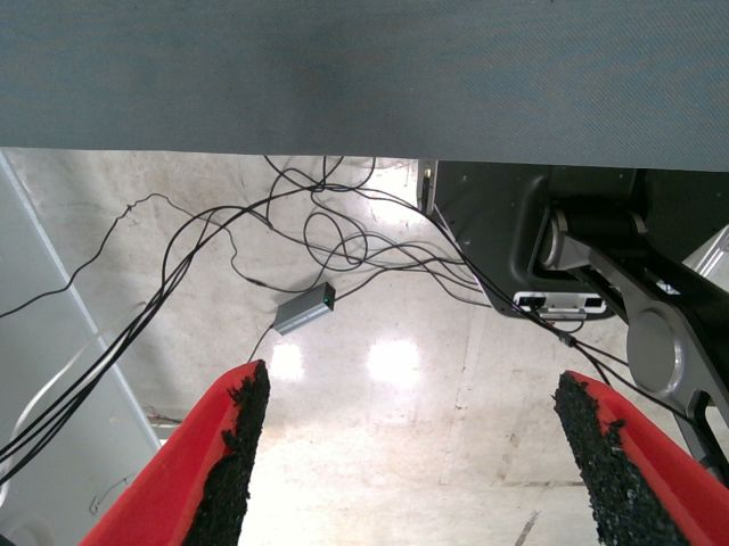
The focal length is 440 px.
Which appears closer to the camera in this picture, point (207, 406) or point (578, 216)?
point (207, 406)

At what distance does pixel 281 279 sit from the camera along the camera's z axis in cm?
140.7

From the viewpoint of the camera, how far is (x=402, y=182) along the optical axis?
1.181 meters

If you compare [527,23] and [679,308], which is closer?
[527,23]

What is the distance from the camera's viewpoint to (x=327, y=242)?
4.304ft

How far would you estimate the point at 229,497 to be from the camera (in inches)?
2.97

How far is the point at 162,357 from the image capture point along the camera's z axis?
166.6 centimetres

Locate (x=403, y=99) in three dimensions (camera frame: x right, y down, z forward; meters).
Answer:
(0.013, -0.073, 0.182)

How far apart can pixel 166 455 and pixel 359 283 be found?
1342mm

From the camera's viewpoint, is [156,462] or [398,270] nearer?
[156,462]

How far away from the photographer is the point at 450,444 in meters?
2.008

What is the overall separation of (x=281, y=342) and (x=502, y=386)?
0.869m

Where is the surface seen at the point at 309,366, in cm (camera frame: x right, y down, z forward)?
(-23.8, 33.9, 167.8)

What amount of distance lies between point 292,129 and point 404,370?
5.102 ft

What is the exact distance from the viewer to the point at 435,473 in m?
2.194

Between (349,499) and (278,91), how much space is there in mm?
2566

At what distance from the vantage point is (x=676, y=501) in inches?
2.49
